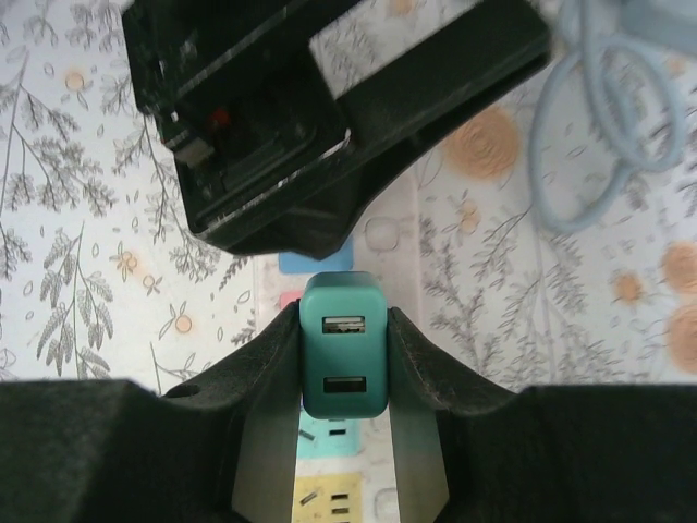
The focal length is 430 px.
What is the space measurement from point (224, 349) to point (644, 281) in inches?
9.43

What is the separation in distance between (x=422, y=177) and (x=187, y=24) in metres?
0.153

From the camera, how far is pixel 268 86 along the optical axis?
113mm

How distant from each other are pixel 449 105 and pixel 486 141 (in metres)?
0.151

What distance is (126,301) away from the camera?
0.711 feet

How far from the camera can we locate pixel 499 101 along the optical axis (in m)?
0.242

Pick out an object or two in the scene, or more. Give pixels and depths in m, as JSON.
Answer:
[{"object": "teal plug", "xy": [344, 348], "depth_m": 0.125}]

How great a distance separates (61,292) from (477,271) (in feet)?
0.712

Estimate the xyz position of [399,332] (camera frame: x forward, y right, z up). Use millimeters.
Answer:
(114, 13, -19)

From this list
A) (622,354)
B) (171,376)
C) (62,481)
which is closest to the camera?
(62,481)

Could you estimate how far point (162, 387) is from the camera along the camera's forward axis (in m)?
0.217

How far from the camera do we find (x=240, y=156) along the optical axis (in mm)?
112

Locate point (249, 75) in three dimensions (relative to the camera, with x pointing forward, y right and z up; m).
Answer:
(0.104, -0.025, 0.045)

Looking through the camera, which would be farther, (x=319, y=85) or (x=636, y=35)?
(x=636, y=35)

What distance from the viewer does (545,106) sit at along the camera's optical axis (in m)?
0.245

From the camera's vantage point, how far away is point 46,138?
0.216 m

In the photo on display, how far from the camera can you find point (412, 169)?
9.26 inches

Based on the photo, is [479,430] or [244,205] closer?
[479,430]
